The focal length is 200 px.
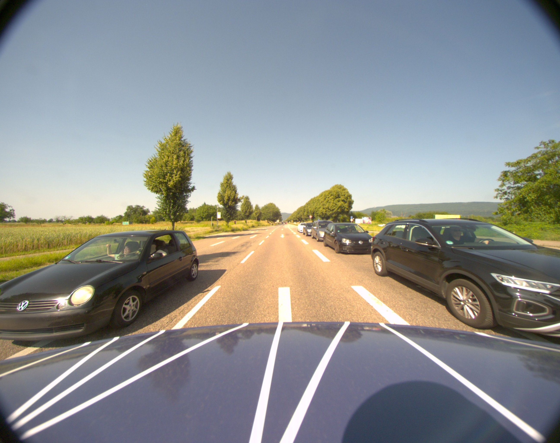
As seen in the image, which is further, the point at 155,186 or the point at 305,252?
the point at 155,186

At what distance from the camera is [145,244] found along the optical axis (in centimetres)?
384

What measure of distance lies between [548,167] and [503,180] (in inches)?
213

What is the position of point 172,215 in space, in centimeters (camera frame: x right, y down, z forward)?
(-1024, -79, 1857)

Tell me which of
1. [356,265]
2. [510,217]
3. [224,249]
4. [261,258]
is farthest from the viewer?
[510,217]

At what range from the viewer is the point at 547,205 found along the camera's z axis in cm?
2062

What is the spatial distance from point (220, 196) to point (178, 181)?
18781 millimetres

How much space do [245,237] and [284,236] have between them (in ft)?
14.2

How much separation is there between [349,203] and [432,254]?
79.2 meters

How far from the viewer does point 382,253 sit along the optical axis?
5131 millimetres

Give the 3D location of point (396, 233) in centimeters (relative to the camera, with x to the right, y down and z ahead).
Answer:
(290, 23, 496)

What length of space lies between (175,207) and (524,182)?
126 feet

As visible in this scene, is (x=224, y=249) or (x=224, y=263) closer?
(x=224, y=263)

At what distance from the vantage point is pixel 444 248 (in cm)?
422

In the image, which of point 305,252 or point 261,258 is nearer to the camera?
point 261,258

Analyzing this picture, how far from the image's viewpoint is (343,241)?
886 centimetres

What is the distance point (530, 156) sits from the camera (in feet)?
70.3

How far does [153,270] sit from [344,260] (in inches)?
272

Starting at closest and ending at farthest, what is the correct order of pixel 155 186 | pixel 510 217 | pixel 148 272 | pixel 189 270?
pixel 148 272 < pixel 189 270 < pixel 155 186 < pixel 510 217

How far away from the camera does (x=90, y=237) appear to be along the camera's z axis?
54.8 feet

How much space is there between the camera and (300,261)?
8250 mm

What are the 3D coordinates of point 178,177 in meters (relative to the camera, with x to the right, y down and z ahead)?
(-9.10, -4.10, 17.45)

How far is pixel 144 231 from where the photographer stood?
2296 cm
